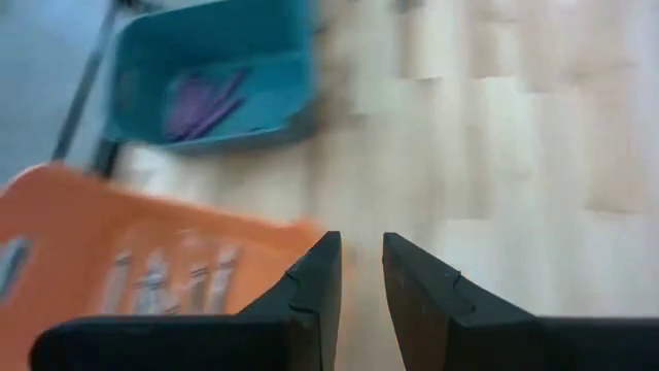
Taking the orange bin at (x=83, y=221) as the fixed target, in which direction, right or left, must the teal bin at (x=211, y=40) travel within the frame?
left
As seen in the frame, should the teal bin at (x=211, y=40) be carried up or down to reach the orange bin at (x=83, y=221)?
down
